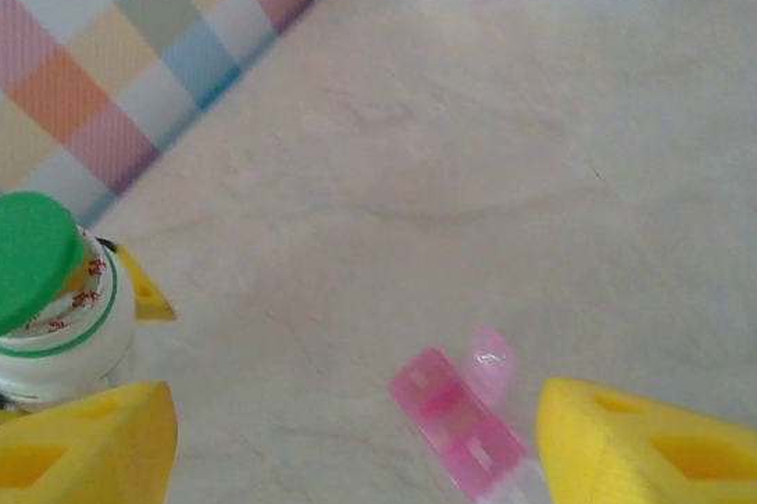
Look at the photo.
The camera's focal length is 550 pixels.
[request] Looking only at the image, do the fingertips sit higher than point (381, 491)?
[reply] Yes.
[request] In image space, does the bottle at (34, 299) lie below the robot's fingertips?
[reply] No.
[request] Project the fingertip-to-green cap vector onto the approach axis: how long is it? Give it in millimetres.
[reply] 48 millimeters along the approach axis.
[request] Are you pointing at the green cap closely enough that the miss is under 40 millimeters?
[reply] No.
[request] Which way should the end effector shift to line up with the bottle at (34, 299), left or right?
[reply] Left, as far as I can tell.
